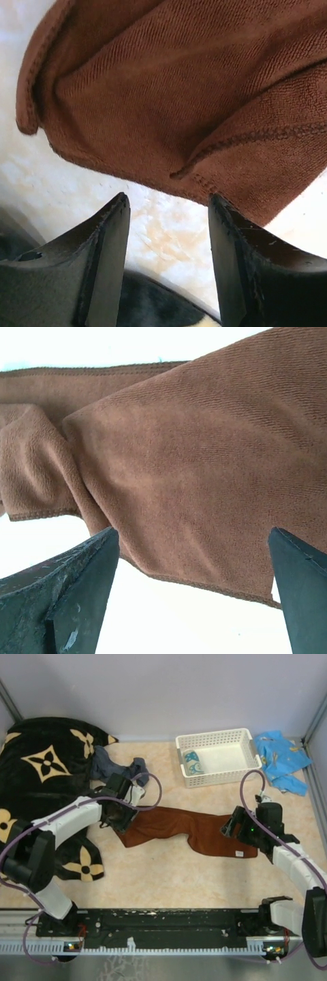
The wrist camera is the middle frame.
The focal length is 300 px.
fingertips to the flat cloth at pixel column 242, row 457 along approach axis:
0.058 m
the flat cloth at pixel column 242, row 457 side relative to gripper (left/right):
Right
